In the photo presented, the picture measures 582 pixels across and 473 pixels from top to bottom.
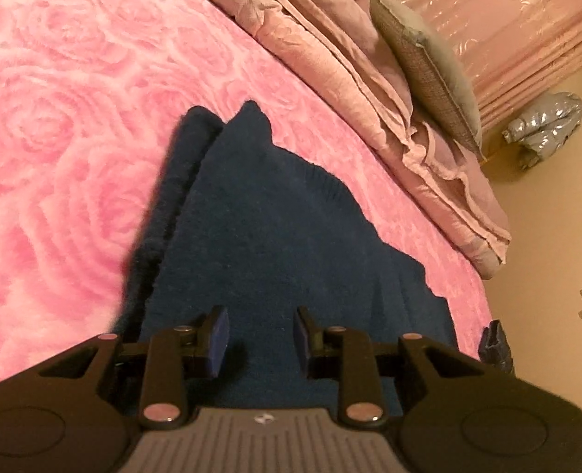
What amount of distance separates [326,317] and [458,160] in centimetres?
74.3

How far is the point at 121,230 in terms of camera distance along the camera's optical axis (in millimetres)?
180

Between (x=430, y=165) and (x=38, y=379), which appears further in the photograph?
(x=430, y=165)

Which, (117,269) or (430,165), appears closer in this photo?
(117,269)

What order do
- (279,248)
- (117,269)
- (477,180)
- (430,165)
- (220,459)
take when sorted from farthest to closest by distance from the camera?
1. (477,180)
2. (430,165)
3. (279,248)
4. (117,269)
5. (220,459)

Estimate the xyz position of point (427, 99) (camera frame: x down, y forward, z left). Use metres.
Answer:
(-0.314, 0.717, -0.321)

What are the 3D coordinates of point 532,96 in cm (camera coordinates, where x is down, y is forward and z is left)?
(-84.9, 163.9, -152.1)

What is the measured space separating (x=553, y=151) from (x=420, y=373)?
2333 mm

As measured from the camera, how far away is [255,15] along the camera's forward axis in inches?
19.63

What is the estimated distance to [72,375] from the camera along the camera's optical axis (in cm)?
6.9

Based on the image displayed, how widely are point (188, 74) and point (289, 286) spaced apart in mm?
252

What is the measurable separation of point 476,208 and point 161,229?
0.945m

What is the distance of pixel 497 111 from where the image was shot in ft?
5.764

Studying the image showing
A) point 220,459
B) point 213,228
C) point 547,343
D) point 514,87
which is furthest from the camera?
point 514,87

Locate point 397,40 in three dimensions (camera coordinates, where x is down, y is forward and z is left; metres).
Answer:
(-0.400, 0.611, -0.226)

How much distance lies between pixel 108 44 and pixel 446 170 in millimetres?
752

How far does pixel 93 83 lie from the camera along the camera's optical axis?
21.1 cm

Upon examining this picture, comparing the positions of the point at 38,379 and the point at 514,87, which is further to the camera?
the point at 514,87

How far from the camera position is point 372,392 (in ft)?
0.225

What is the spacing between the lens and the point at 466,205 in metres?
0.868

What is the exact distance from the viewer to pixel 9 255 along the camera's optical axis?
4.75 inches

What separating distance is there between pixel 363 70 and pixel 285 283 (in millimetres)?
551

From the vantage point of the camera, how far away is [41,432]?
0.143ft
